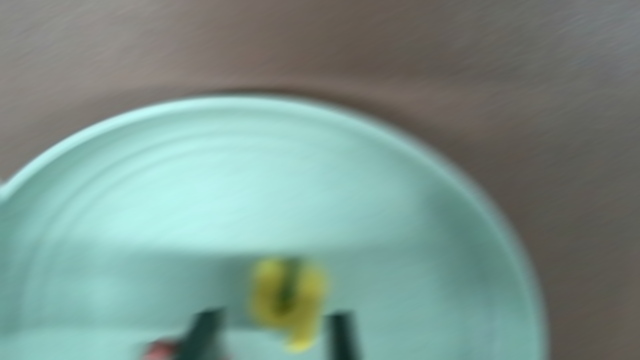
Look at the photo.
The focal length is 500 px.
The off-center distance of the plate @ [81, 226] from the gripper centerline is 6.5 cm left.
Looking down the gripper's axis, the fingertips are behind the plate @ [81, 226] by 0.8 cm.
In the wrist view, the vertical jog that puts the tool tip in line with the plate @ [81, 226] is 4.1 cm up.
